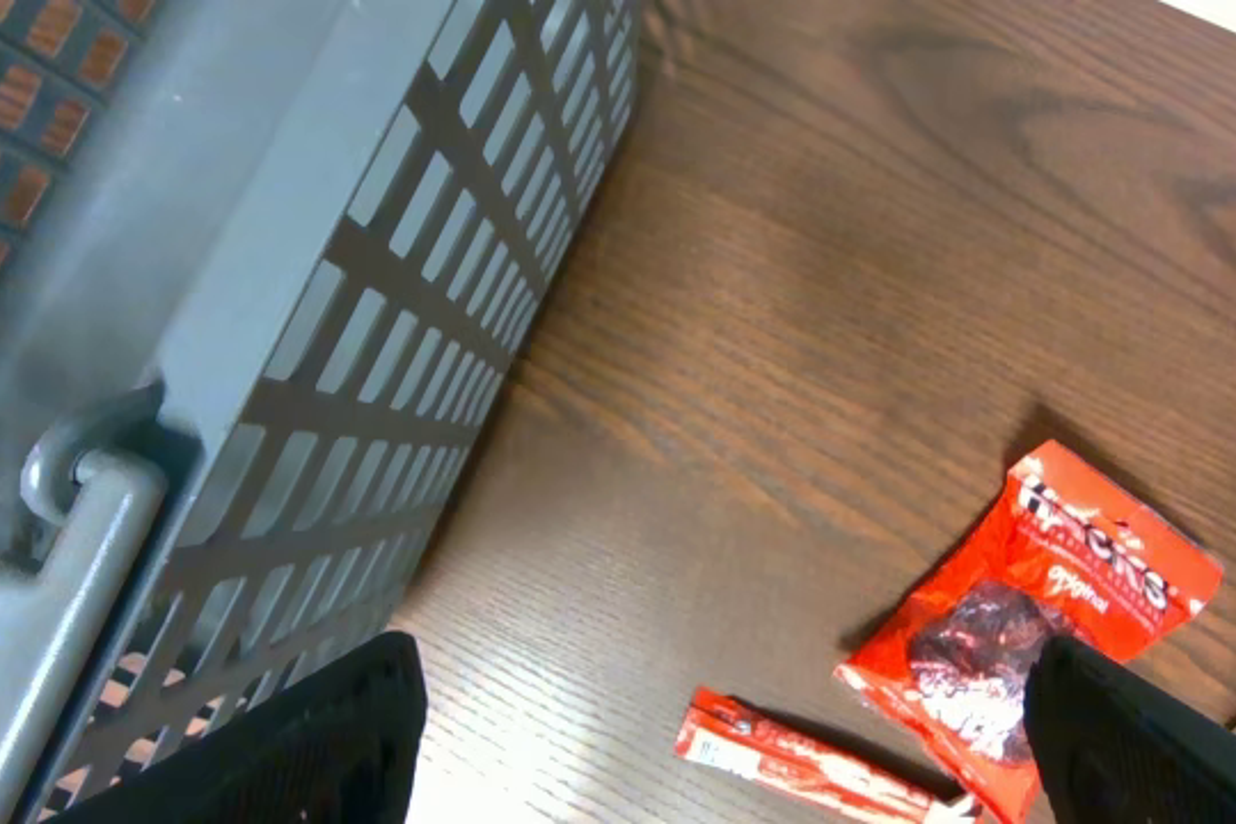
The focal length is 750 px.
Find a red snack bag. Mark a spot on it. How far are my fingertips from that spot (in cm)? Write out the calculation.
Where the fingertips would meet: pixel (712, 675), depth ≈ 9.5 cm
Red snack bag: pixel (1072, 564), depth ≈ 34.6 cm
Ahead = object depth − fingertip depth = 34.6 − 9.5 = 25.1 cm
Right of the fingertips ≈ 16.6 cm
Down from the fingertips ≈ 3.7 cm
Total distance = √(ahead² + right² + down²) = √(25.1² + 16.6² + 3.7²) = 30.3 cm
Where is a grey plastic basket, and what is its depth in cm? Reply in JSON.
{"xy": [284, 259], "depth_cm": 11.9}
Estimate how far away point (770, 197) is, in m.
0.40
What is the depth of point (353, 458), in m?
0.20
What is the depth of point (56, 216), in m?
0.36
